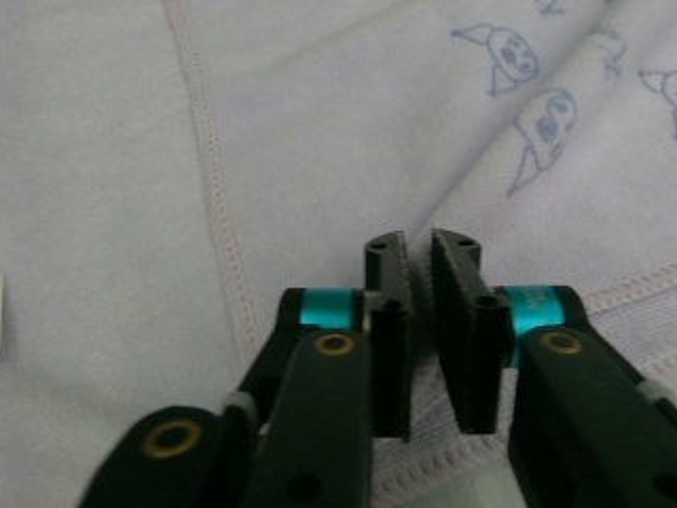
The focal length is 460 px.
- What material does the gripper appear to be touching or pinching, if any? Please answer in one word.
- Fabric
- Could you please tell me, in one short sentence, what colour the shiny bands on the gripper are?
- The shiny bands on the gripper are teal.
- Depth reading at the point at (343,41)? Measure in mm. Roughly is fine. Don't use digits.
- One hundred sixty-four millimetres
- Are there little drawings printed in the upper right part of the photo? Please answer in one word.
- Yes
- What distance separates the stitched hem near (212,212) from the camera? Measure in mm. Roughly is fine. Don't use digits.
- One hundred thirty-six millimetres
